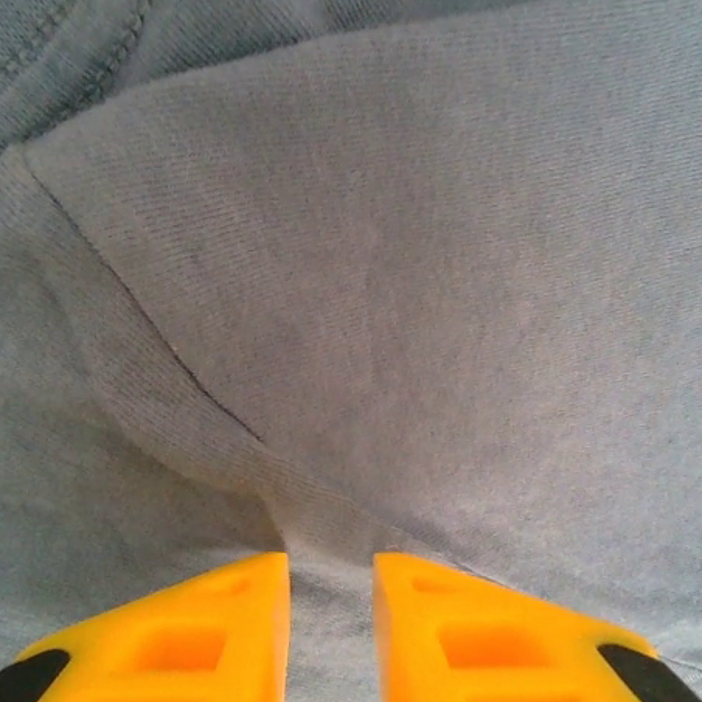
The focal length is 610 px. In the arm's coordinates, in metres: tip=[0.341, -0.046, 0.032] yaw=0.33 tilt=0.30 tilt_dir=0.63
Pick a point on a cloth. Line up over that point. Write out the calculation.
Cloth: pixel (465, 291)
Where the gripper would land: (314, 545)
Gap right in the image ≈ 0.026 m
Gap up in the image ≈ 0.041 m
Image right, in the arm's axes = (cos(yaw), sin(yaw)) = (cos(0.33), sin(0.33)) = (0.946, 0.324)
Image up, in the arm's axes = (-sin(yaw), cos(yaw)) = (-0.324, 0.946)
Move = gap right · image right + gap up · image up = 0.026 · (0.946, 0.324) + 0.041 · (-0.324, 0.946) = (0.011, 0.047) m
Goal = tip + move = (0.341, -0.046) + (0.011, 0.047) = (0.352, 0.001) m
Distance to move = √(0.011² + 0.047²) = 0.048 m
Lined up to begin with (within 0.02 m)? 0.048 ≥ 0.02, so no
